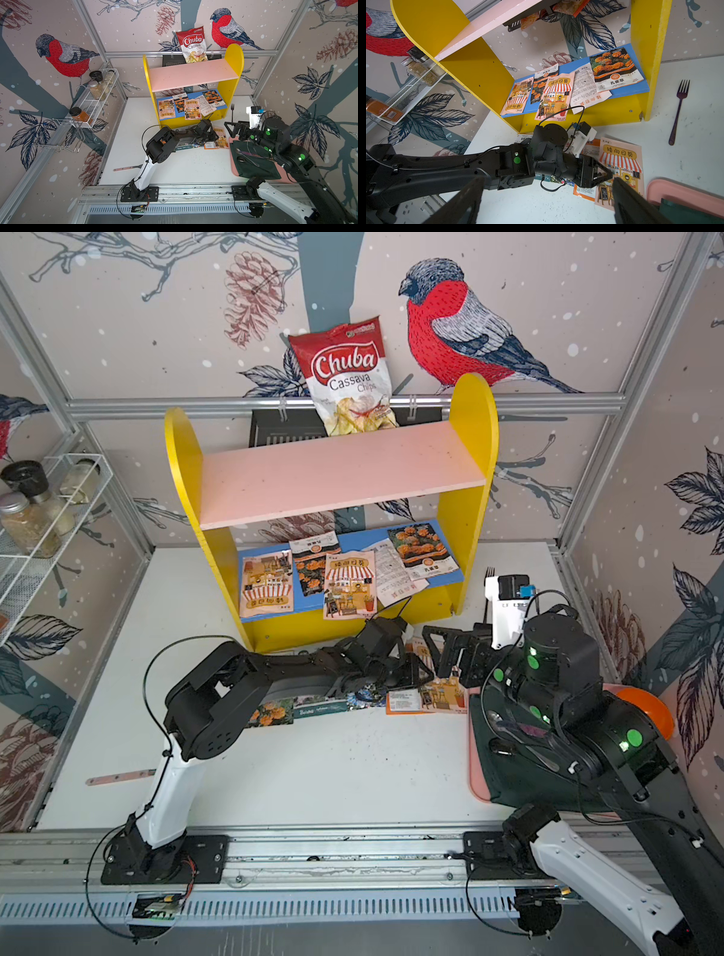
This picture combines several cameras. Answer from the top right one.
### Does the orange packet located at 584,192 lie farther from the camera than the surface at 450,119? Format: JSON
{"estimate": false}

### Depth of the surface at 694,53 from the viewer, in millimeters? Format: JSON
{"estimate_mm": 478}

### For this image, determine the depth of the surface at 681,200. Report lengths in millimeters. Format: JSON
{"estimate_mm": 291}

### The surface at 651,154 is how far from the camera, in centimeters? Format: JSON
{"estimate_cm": 36.4}

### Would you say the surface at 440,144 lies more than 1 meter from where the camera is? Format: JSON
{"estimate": false}

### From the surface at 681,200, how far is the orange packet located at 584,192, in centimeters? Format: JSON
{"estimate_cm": 21.1}

